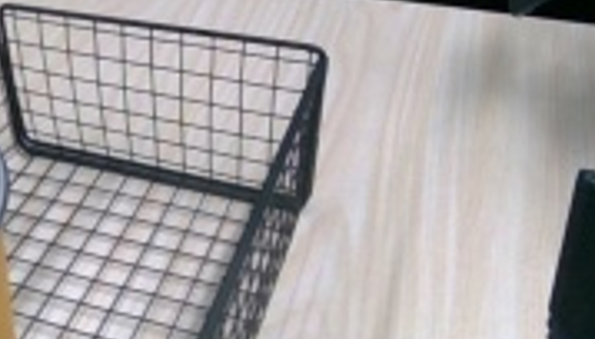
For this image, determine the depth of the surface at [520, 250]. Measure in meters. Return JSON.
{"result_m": 0.314}
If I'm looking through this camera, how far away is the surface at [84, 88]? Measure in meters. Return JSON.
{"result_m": 0.393}
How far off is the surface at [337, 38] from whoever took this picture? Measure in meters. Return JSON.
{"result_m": 0.447}
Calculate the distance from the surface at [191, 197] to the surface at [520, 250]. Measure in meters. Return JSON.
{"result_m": 0.137}
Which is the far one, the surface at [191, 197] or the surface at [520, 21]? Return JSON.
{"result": "surface at [520, 21]"}
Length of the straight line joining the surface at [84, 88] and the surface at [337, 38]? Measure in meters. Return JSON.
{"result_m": 0.156}
